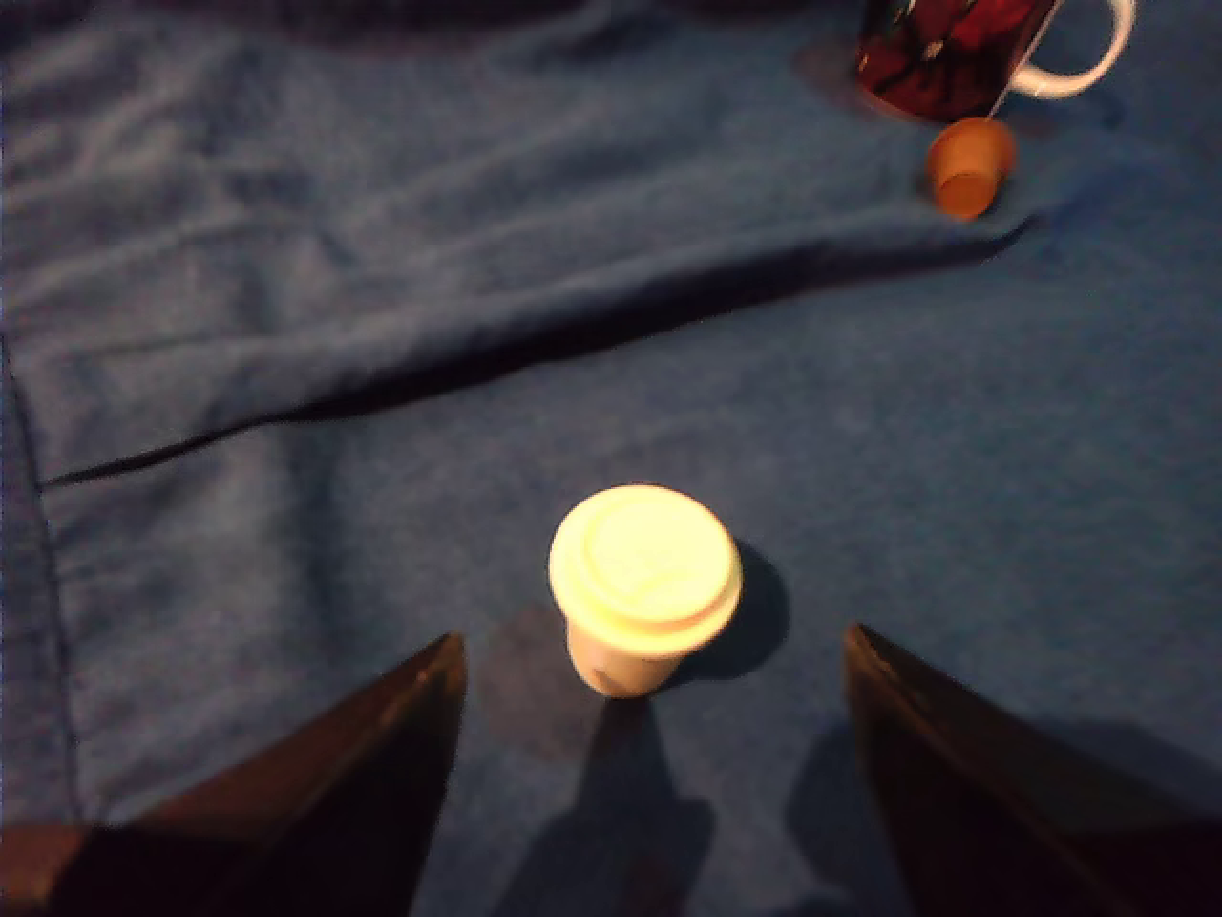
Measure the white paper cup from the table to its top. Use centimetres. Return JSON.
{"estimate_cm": 3.8}

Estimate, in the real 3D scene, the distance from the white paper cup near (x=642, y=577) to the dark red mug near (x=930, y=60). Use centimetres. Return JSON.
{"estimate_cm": 30.3}

